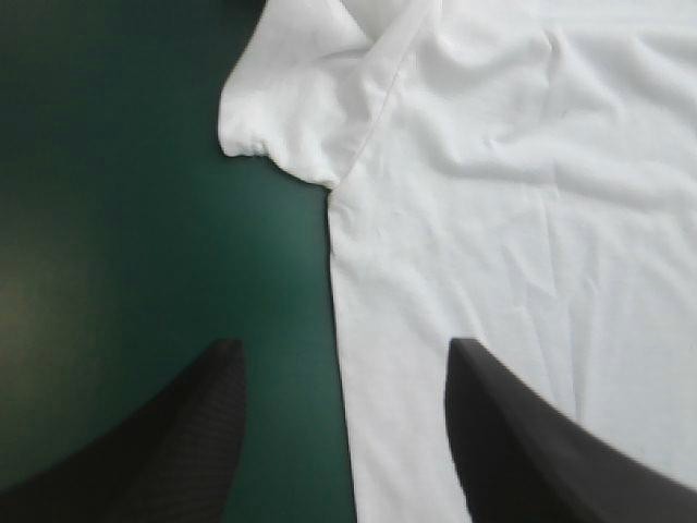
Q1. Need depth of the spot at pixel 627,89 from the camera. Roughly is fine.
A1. 32 centimeters

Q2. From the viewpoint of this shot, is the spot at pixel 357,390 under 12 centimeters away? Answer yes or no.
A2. No

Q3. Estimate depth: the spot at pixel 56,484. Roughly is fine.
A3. 7 centimeters

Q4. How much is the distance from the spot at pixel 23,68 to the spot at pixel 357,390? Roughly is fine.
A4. 23 centimeters

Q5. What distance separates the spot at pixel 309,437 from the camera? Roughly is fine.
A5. 29 centimeters

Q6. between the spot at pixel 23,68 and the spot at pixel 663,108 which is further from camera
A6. The spot at pixel 663,108

